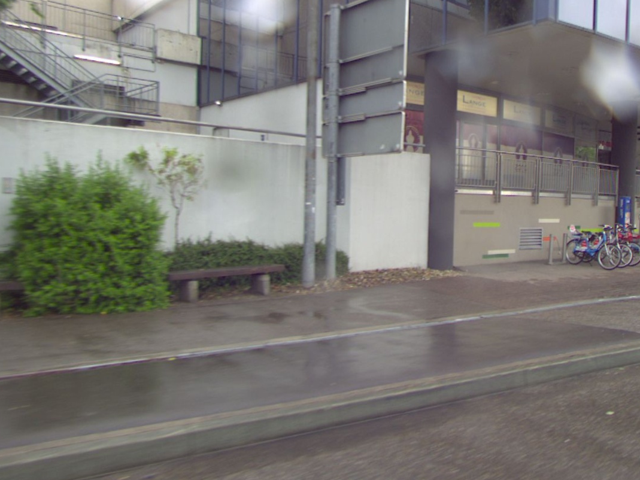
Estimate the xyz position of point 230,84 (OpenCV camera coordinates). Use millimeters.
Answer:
(-3554, -5971, 23983)

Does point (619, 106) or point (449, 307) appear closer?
point (449, 307)

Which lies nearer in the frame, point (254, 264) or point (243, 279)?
point (254, 264)

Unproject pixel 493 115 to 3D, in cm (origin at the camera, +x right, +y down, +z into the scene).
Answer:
(540, -374, 1795)

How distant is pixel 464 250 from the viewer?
577 inches

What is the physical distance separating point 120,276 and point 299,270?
368 cm

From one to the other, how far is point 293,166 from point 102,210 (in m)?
4.36

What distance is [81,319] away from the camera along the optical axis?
8065 mm

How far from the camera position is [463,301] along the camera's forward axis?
9630mm

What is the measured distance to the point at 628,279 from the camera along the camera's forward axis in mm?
12454

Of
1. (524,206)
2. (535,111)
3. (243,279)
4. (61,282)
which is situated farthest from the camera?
(535,111)

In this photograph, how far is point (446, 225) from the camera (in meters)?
13.7

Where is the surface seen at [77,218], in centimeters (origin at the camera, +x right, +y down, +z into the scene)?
(-329, -29, 849)

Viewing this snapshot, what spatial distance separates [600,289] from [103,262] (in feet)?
29.2

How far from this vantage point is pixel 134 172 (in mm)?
10358

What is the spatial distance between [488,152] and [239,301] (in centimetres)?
1122

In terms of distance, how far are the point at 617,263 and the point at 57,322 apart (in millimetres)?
12380

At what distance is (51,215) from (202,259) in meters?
2.97

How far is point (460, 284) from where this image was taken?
11.3m

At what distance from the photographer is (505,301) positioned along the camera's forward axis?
9630 mm

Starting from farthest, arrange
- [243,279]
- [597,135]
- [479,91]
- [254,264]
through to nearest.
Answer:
[597,135]
[479,91]
[243,279]
[254,264]

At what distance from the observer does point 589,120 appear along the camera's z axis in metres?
22.2

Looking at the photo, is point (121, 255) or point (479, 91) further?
point (479, 91)
